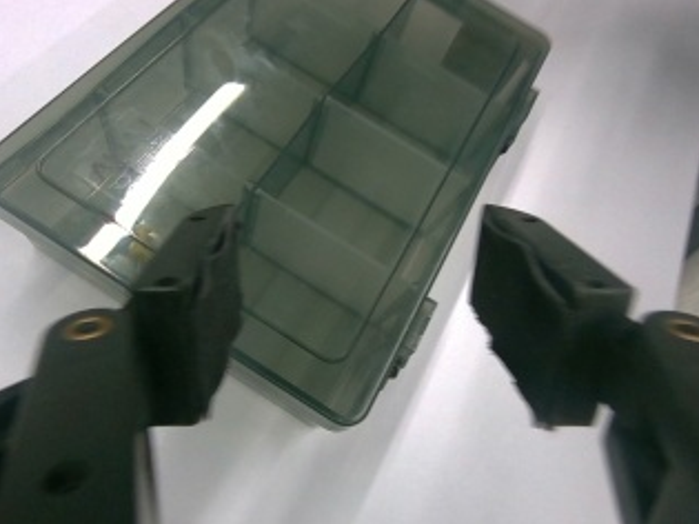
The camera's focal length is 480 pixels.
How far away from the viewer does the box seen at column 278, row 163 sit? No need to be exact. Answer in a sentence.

The camera sees the box seen at column 278, row 163 at a depth of 21 cm.

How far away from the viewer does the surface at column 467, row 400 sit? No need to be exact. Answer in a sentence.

The camera sees the surface at column 467, row 400 at a depth of 19 cm.

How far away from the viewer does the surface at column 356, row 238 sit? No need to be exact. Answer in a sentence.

The camera sees the surface at column 356, row 238 at a depth of 21 cm.

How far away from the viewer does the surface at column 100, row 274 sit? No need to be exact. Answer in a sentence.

The camera sees the surface at column 100, row 274 at a depth of 14 cm.

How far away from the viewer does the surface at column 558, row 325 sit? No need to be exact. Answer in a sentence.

The camera sees the surface at column 558, row 325 at a depth of 8 cm.

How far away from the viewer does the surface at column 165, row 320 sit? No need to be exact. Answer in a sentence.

The camera sees the surface at column 165, row 320 at a depth of 8 cm.

